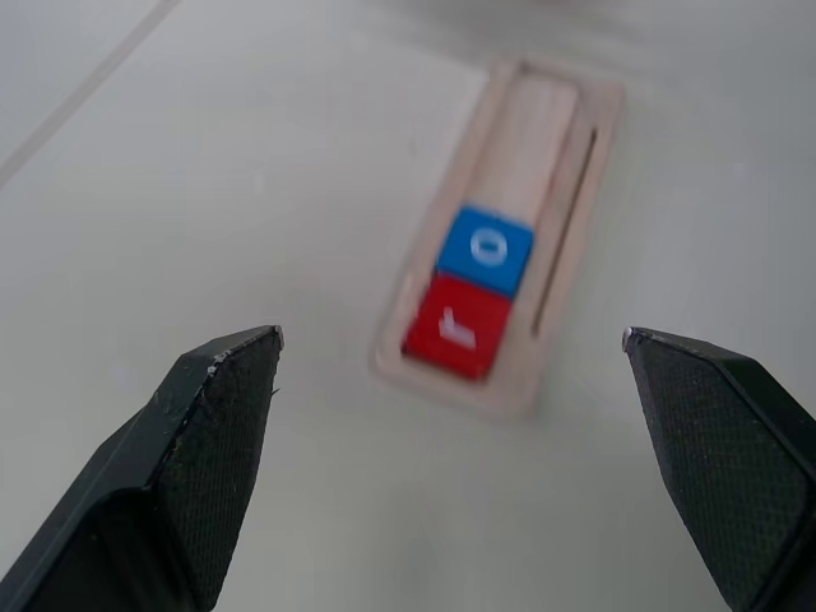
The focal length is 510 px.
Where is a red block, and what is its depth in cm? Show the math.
Location: (454, 334)
Opposite edges: (442, 367), (474, 286)
Span in pixels = √((474 - 442)² + (367 - 286)²) = 87 px
True span ≈ 3.3 cm
Depth = focal length · true span / span in pixels = 510 · 3.3 / 87 = 19.3 cm
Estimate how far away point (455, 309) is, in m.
0.182
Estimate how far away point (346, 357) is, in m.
0.182
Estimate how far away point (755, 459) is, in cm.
6.4
